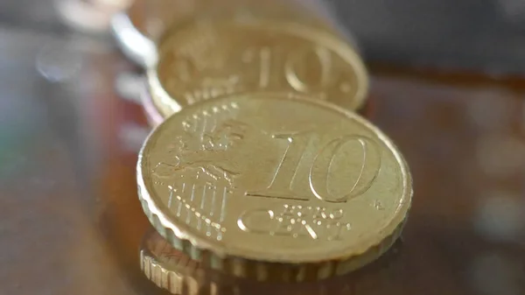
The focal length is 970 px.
[INFO] the gold coin near (274,187) z distance from camera: 69 mm.
[INFO] the spot at (283,195) depth estimate: 69 mm.
[INFO] depth at the spot at (59,247): 71 mm.
